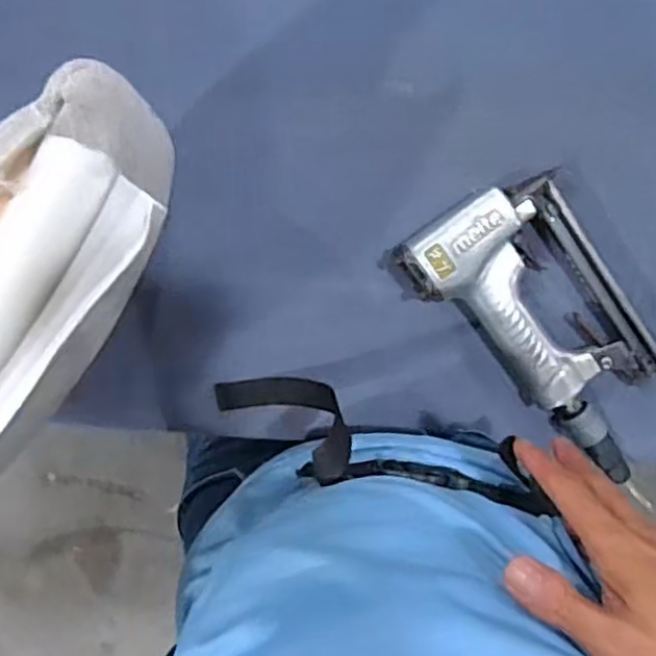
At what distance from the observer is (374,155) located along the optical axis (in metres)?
0.54

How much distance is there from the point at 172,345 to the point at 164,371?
2.3 centimetres

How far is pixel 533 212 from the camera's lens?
51.3 centimetres

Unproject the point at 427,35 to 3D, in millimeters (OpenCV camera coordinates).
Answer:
(77, -219, 529)

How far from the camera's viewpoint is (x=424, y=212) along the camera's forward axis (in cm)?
54.8

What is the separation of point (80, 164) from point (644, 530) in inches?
13.89

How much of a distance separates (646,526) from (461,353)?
22.4cm

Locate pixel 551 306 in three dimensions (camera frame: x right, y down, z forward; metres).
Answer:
(0.178, -0.018, 0.549)

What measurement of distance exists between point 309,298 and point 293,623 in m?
0.29

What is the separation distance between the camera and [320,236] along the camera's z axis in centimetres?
55.9

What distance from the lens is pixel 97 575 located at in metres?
1.44

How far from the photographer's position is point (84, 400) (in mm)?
580

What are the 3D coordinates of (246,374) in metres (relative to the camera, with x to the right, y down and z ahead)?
(-0.062, 0.036, 0.587)

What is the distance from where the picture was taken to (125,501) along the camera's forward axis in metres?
1.40

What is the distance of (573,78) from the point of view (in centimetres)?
52.5

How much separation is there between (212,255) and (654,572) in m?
0.38

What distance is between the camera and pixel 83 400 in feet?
1.90
